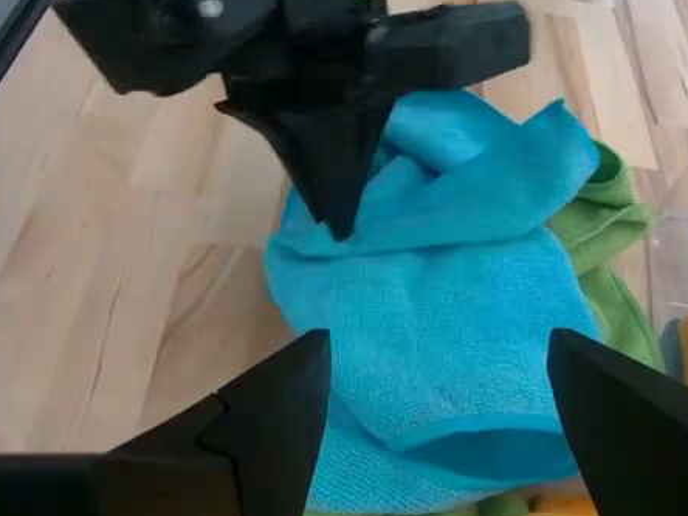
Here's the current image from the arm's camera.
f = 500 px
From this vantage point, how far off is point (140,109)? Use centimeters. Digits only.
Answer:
35.4
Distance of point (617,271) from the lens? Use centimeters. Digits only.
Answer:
30.4
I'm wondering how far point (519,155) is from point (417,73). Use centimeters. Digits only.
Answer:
11.2
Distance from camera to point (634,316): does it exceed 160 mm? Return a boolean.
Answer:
True
